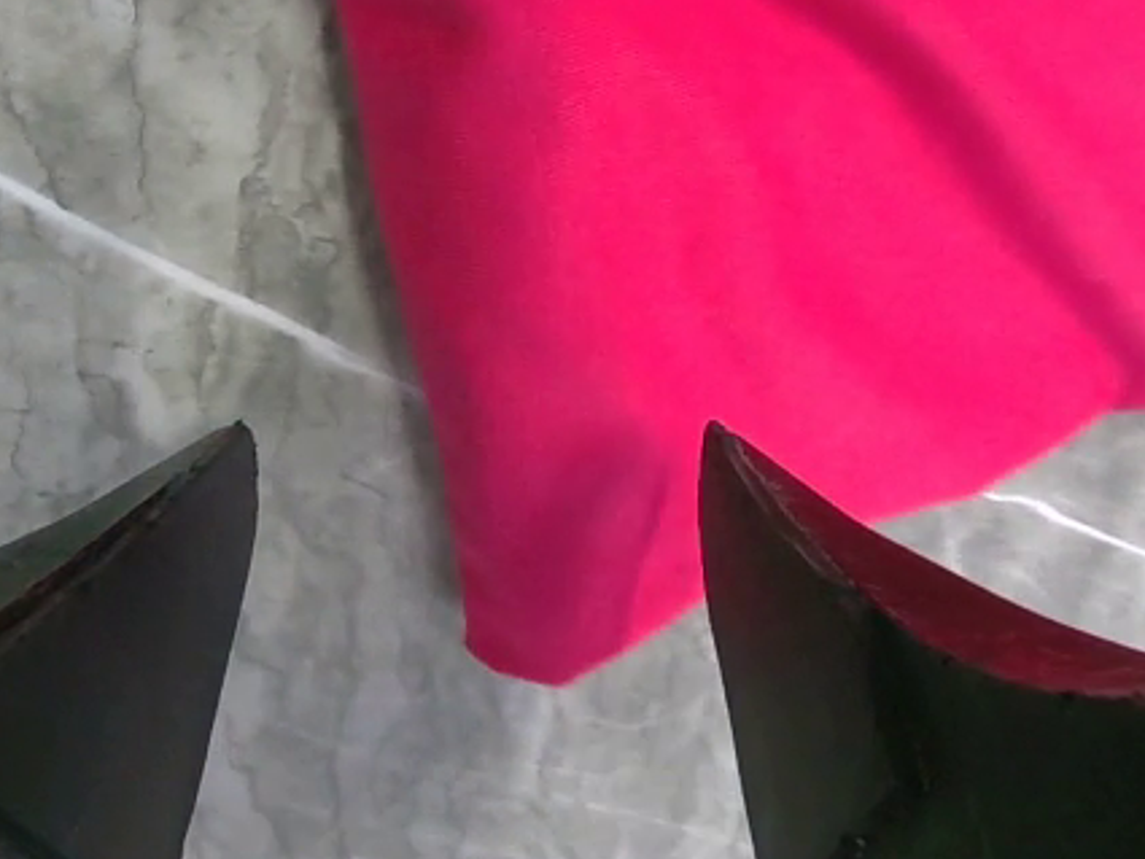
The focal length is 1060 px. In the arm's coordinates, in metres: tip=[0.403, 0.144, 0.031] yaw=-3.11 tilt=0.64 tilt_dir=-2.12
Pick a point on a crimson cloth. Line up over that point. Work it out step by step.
Crimson cloth: at (849, 57)
Where the gripper would land: (444, 419)
Error right in the picture ≈ 0.066 m
Error up in the picture ≈ 0.050 m
Picture right, in the arm's axes = (cos(yaw), sin(yaw)) = (cos(-3.11), sin(-3.11)) = (-1.000, -0.032)
Picture up, in the arm's axes = (-sin(yaw), cos(yaw)) = (0.032, -1.000)
Move = error right · picture right + error up · picture up = 0.066 · (-1.000, -0.032) + 0.050 · (0.032, -1.000) = (-0.064, -0.052) m
Target = tip + move = (0.403, 0.144) + (-0.064, -0.052) = (0.339, 0.092) m
Length of the move = √((-0.064)² + (-0.052)²) = 0.082 m
Lined up before the move (within 0.02 m)? 0.082 ≥ 0.02, so no
